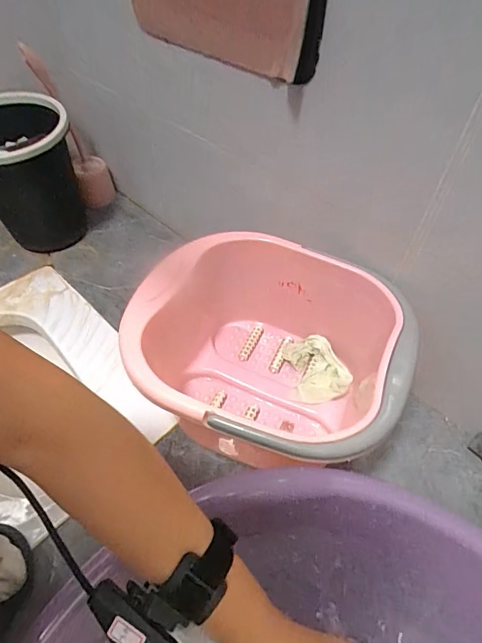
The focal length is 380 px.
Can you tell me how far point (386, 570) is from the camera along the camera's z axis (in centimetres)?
42.3

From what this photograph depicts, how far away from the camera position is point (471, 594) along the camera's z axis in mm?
382

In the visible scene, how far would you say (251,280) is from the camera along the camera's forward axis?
0.70m

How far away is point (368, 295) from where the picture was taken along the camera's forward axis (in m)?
0.61

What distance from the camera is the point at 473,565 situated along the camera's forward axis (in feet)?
1.21

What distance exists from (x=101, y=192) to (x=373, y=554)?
3.736 ft

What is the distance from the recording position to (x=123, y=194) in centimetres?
113.9

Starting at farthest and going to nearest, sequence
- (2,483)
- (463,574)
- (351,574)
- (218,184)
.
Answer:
(218,184), (2,483), (351,574), (463,574)

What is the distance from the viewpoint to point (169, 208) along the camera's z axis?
1.20m

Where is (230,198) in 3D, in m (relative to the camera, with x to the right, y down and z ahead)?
(-0.027, -0.325, 1.007)

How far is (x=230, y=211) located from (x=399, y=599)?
917 millimetres

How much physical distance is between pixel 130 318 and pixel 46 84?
2.434 ft

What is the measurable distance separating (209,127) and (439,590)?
0.80 meters

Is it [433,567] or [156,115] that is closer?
[433,567]

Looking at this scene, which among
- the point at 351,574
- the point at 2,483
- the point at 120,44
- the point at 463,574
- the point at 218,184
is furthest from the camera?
the point at 218,184

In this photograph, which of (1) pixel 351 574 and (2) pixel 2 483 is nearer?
(1) pixel 351 574

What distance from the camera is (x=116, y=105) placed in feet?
2.94

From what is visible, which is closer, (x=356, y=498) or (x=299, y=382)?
(x=356, y=498)

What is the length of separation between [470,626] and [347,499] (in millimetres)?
179

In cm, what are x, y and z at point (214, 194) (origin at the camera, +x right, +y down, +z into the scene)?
(-7.3, -34.3, 102.6)

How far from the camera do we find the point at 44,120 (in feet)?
2.84

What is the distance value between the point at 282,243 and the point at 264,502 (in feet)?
1.28

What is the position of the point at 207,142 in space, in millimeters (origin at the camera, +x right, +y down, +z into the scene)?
(-71, -382, 811)
